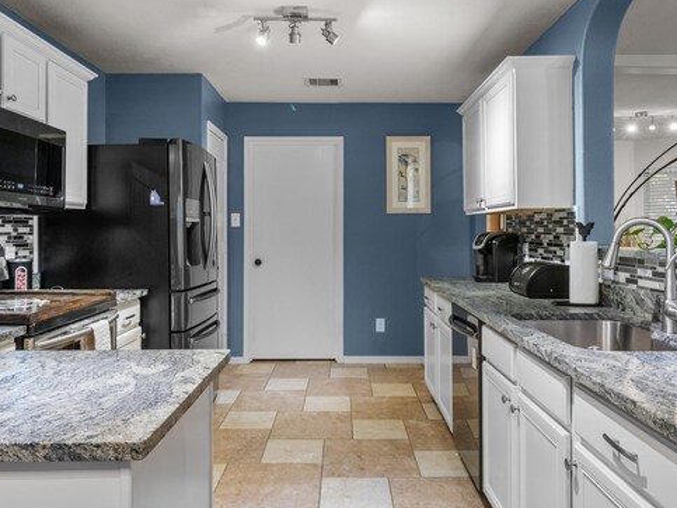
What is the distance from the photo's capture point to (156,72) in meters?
3.91

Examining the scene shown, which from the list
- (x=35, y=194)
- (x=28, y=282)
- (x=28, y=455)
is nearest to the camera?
(x=28, y=455)

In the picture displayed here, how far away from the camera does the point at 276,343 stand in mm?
4937

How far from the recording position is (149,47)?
340 cm

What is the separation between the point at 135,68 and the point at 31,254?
1.56 metres

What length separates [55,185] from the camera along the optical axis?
2.61 metres

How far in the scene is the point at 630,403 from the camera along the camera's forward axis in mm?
1065

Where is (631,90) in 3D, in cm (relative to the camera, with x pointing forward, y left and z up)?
(475, -265, 148)

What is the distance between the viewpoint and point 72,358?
1.36 meters

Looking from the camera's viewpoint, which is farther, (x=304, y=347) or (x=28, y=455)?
(x=304, y=347)

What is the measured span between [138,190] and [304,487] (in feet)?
6.12

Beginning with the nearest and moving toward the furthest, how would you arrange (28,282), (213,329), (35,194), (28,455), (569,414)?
(28,455)
(569,414)
(35,194)
(28,282)
(213,329)

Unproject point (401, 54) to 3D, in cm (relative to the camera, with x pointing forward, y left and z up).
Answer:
(350, -42, 132)

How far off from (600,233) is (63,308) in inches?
99.2

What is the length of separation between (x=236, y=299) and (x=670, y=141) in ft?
19.0

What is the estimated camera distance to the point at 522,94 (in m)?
2.79

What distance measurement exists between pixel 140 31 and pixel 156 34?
9cm

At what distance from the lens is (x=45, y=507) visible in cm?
87

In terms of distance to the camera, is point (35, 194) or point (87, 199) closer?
point (35, 194)

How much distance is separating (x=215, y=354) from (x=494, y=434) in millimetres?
1282

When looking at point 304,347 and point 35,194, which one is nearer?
point 35,194

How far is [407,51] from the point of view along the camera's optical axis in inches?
136

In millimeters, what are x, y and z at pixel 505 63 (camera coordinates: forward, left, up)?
(2826, -896, 1019)
